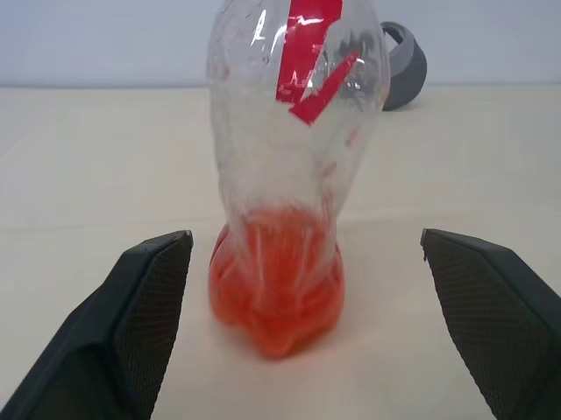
- pixel <484, 363> z distance from camera: 2.9 in
- pixel <157, 381> z distance from camera: 2.9 in
- pixel <259, 365> z distance from camera: 5.2 in
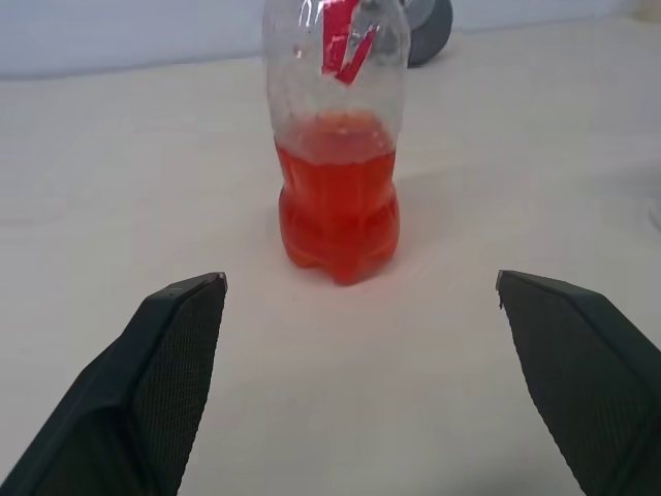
- the red drink at <339, 207> z distance from camera: 7.2 in
- pixel <385, 265> z distance from camera: 8.4 in
- pixel <650, 218> z distance from camera: 9.1 in
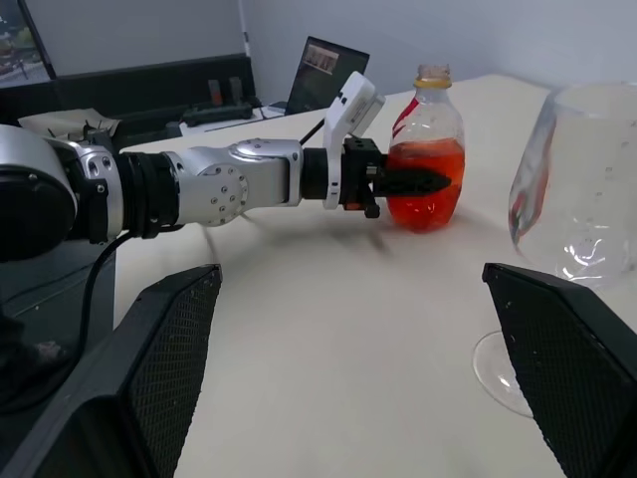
- pixel <415, 198> z distance from camera: 14.5 in
- the red drink at <424, 211> z distance from camera: 14.7 in
- pixel <103, 168> z distance from camera: 11.0 in
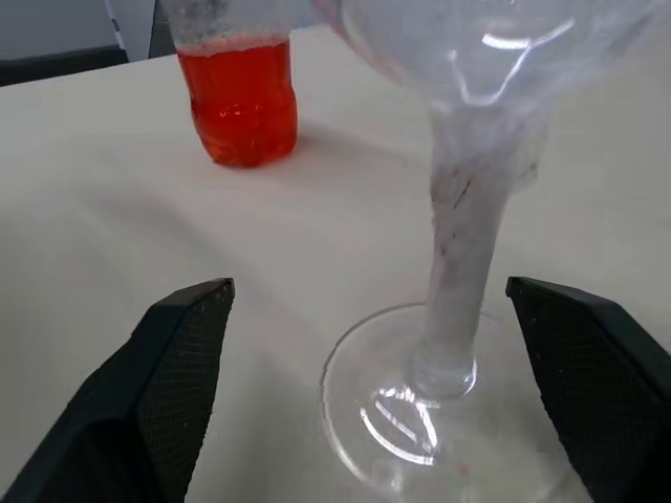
- pixel <196, 34> z distance from camera: 8.4 in
- the drink at <236, 99> z distance from camera: 9.1 in
- pixel <376, 322> z distance from camera: 5.7 in
